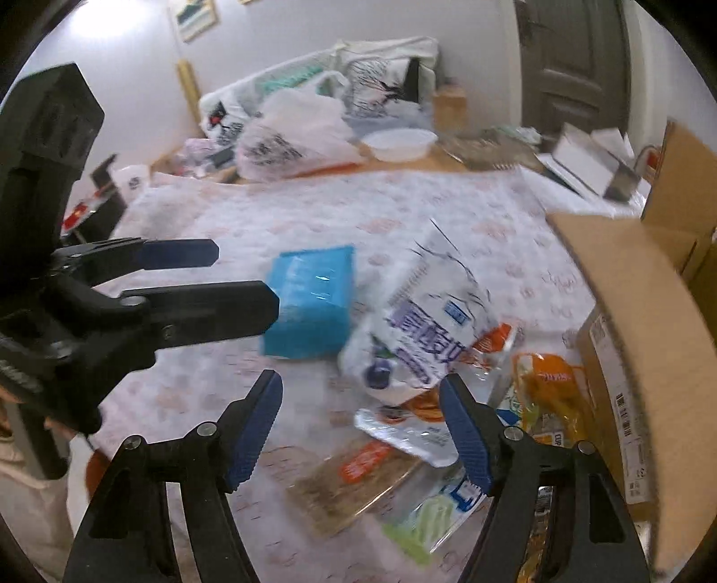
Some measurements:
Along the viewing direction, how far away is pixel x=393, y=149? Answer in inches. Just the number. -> 16.6
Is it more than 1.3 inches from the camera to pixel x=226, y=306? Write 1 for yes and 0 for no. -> 1
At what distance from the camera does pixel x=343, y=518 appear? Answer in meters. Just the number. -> 0.121
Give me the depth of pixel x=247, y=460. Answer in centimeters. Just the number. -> 7.2
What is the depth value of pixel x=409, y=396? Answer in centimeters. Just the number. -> 15.0
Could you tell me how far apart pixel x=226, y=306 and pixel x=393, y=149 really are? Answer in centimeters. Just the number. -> 45.1
